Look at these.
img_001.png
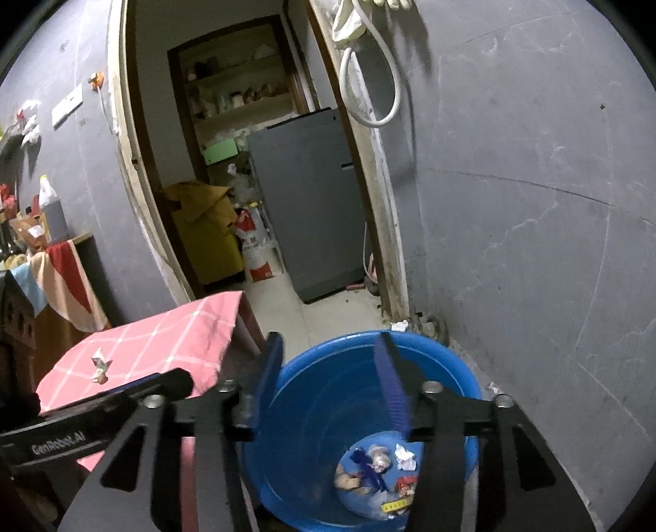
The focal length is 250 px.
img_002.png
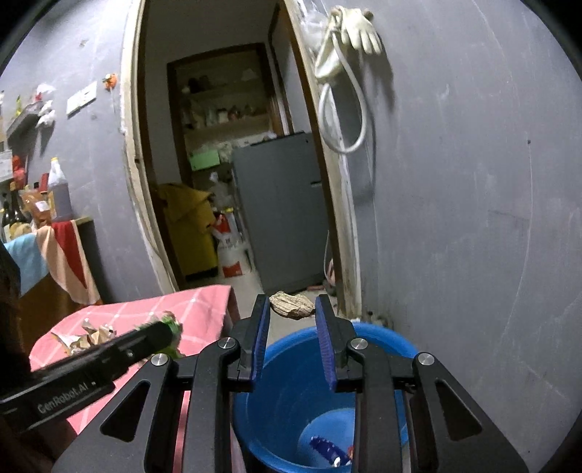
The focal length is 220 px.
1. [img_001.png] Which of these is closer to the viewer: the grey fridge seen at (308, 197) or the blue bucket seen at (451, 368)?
The blue bucket is closer to the camera.
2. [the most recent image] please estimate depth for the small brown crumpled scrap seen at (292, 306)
Roughly 11.8 centimetres from the viewpoint.
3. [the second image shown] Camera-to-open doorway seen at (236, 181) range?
Estimated at 105.6 centimetres.
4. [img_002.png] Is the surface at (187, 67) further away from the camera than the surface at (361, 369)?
yes
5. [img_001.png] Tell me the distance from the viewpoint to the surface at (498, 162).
Its depth is about 37.6 centimetres.
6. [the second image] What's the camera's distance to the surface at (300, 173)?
Somewhere near 110.9 centimetres.
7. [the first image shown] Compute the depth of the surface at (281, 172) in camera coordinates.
The camera is 98.1 centimetres from the surface at (281, 172).
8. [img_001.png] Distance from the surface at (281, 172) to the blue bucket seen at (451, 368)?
Approximately 95.8 centimetres.
